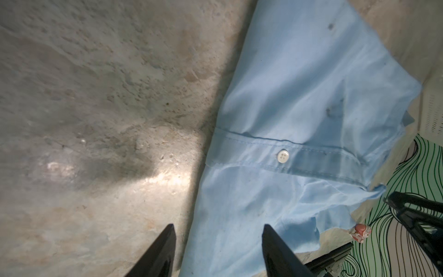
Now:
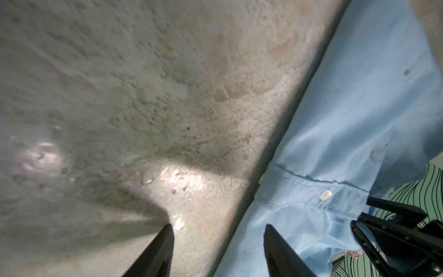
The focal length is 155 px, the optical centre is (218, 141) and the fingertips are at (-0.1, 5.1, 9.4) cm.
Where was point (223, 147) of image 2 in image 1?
[200, 120]
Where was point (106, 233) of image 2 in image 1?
[111, 190]
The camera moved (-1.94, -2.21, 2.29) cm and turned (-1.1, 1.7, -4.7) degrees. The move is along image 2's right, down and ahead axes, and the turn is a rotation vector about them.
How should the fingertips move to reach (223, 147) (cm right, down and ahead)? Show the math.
Same point in image 1: (200, 120)
Lens distortion: small
With the camera's turn undone = (200, 120) rotated by (1.1, -1.7, 4.7) degrees = (197, 115)
Parallax in y = 115 − 147 = -32 px
Pixels from centre = 115 − 141 = -26 px
Depth = (focal length × move down − pixels from centre × move ahead) ÷ parallax = (155 × (-2.21) − (-26) × 2.29) ÷ (-32) = (-342.55 − (-59.54)) ÷ (-32) = -283.01 ÷ (-32) = 8.8 cm
Right of the camera = (x − centre x) × depth ÷ focal length = (223 − 218) × 8.8 ÷ 155 = 0.3 cm
Down from the camera = (y − centre y) × depth ÷ focal length = (147 − 141) × 8.8 ÷ 155 = 0.3 cm
From the fingertips = (right, down, depth) − fingertips = (0.3, 0.3, 8.8) − (-0.1, 5.1, 9.4) = (0.4, -4.8, -0.6) cm
Between the fingers? no
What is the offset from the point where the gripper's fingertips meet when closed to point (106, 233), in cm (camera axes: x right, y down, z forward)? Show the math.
Same point in image 1: (111, 190)
Lens distortion: small
With the camera's turn undone = (111, 190) rotated by (1.1, -1.7, 4.7) degrees = (101, 179)
Parallax in y = 179 − 233 = -54 px
Pixels from centre = 179 − 141 = 38 px
Depth = (focal length × move down − pixels from centre × move ahead) ÷ parallax = (155 × (-2.21) − 38 × 2.29) ÷ (-54) = (-342.55 − 87.02) ÷ (-54) = -429.57 ÷ (-54) = 8.0 cm
Right of the camera ≈ -5.8 cm
Down from the camera ≈ 4.4 cm
From the fingertips = (right, down, depth) − fingertips = (-5.8, 4.4, 8.0) − (-0.1, 5.1, 9.4) = (-5.7, -0.7, -1.4) cm
Between the fingers? no
